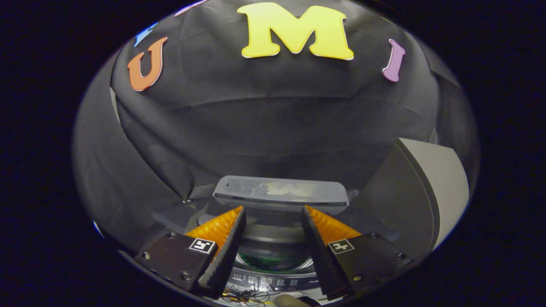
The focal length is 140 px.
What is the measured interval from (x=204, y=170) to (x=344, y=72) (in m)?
0.916

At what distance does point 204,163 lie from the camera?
2.348 ft

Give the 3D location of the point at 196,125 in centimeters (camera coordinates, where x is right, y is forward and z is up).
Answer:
(-34.7, 51.1, 14.5)

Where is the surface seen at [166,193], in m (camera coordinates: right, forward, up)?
(-0.845, 0.757, -0.338)

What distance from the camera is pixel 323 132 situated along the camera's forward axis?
0.560m

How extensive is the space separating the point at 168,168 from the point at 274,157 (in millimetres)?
728

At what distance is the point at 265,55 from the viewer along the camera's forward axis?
12.03 inches

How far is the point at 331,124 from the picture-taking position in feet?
1.723

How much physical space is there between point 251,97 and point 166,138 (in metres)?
0.528

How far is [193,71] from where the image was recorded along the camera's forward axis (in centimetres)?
32.3

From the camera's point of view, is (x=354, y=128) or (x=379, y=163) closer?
(x=354, y=128)

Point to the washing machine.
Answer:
(273, 273)

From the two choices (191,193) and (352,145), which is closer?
(352,145)

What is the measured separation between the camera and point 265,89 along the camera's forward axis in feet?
1.344

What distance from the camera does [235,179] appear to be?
12.80 inches

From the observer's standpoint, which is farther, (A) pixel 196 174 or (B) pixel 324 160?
(A) pixel 196 174

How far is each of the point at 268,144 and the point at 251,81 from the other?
1.053 ft

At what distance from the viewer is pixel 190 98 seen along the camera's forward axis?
16.02 inches
